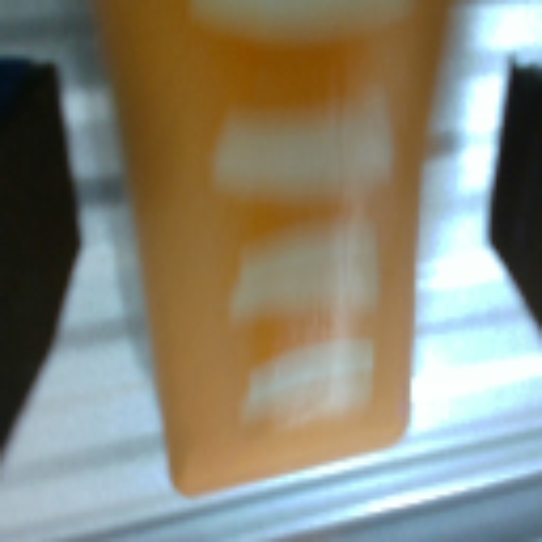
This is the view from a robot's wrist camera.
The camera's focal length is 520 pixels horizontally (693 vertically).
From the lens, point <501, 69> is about 21.5 cm away.
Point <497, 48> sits 21.3 cm from the camera.
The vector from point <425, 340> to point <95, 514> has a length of 16.0 cm.
